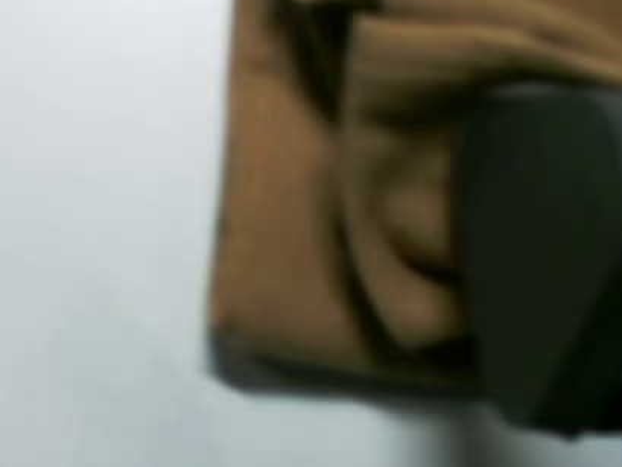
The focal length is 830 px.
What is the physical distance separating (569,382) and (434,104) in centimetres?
4.5

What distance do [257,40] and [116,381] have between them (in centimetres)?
6.5

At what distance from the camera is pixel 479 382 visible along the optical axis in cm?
14.3

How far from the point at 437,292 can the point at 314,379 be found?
0.126 ft

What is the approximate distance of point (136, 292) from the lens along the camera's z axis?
147mm

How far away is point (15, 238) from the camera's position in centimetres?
14.7

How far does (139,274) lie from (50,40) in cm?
4.7

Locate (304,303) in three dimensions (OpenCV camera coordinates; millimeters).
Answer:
(-1, 10, 122)

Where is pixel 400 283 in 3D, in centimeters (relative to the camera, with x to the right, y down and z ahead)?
(1.2, 0.7, 11.8)

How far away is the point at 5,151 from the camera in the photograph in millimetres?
147

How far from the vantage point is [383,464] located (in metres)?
0.149

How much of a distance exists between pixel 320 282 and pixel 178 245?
3.6 cm

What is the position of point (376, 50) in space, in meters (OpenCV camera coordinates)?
(0.008, -0.024, 0.110)

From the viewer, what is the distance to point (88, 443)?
14.7 cm

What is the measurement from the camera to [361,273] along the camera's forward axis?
0.119 m

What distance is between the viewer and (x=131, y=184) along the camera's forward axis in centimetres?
14.7

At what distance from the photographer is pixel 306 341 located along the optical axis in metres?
0.126

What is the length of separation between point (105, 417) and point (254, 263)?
48mm
